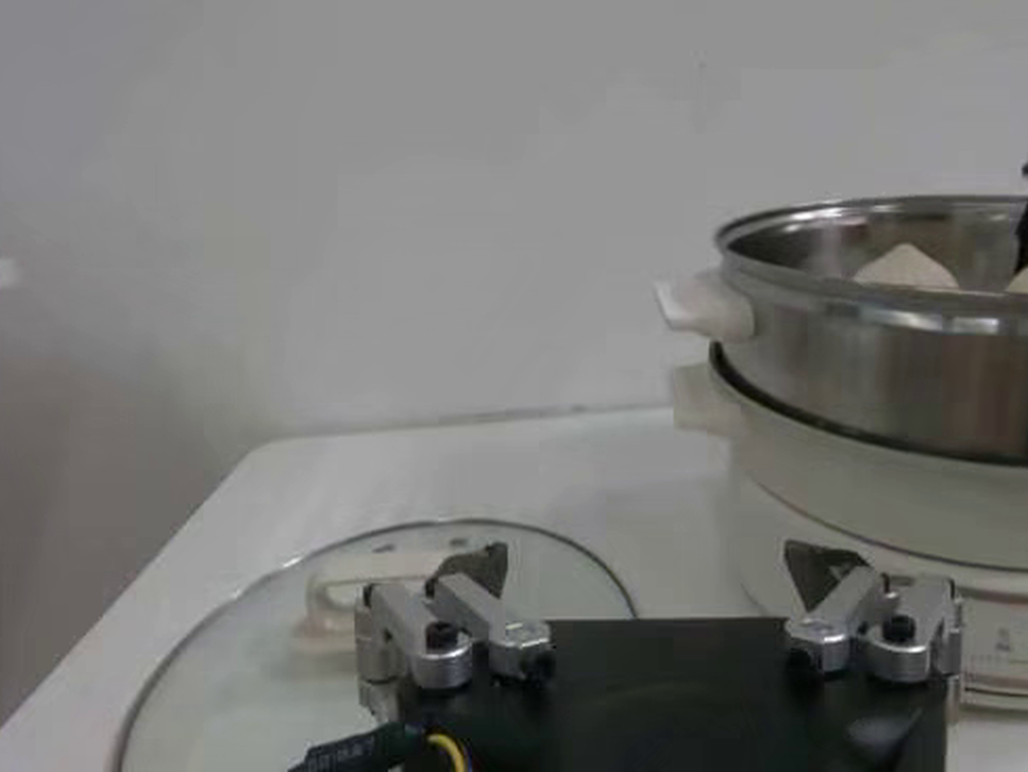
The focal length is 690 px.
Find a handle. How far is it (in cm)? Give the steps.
Location: (701, 307)
Edge pixels: (666, 321), (745, 300)
Size in pixels = √((745 - 666)² + (321 - 300)²) = 82 px
Real size ≈ 4.2 cm
Distance = focal length · real size / size in pixels = 690 · 4.2 / 82 = 35.3 cm
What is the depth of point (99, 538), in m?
0.73
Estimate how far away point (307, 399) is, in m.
0.69
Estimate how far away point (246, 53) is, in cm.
57.8
